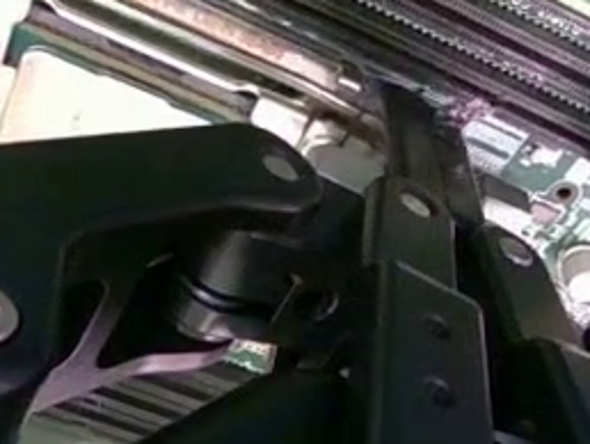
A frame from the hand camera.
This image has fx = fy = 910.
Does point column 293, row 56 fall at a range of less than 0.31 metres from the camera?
Yep.
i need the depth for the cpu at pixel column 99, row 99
0.155 metres.
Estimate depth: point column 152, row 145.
0.108 metres.
